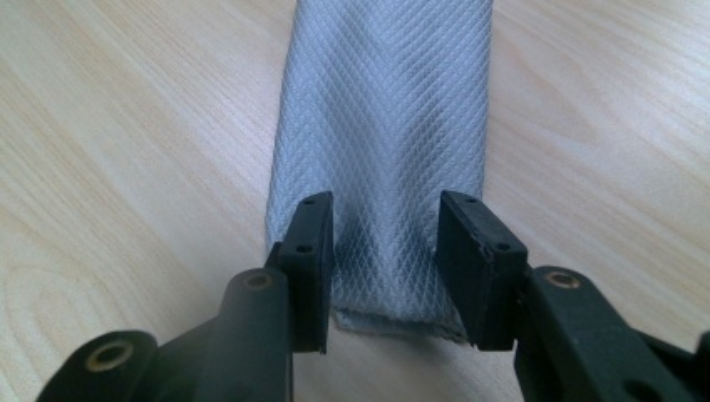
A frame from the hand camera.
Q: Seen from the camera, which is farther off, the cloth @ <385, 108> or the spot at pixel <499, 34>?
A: the spot at pixel <499, 34>
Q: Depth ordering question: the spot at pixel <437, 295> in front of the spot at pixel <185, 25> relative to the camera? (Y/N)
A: Y
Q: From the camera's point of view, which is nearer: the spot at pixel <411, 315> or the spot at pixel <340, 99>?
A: the spot at pixel <411, 315>
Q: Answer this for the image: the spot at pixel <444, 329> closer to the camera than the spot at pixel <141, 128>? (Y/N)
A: Y
